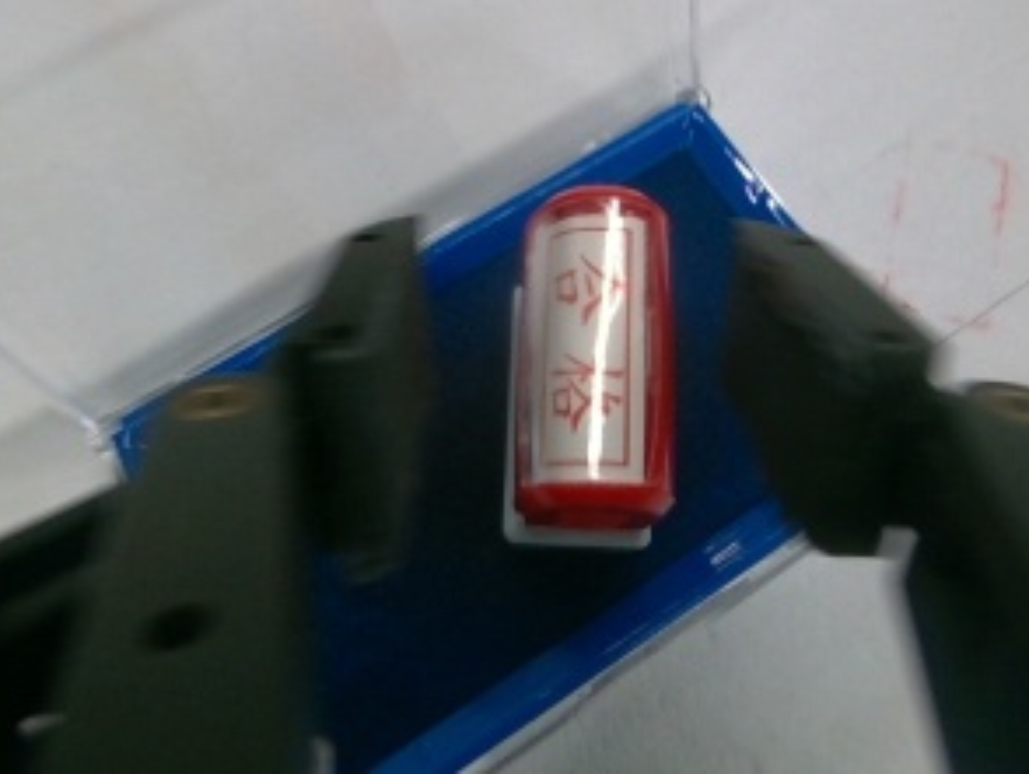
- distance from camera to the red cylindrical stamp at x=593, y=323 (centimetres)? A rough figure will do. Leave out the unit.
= 10
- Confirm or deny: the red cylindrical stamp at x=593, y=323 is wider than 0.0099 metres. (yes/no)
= yes
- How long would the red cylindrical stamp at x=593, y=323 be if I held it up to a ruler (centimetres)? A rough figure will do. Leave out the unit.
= 5
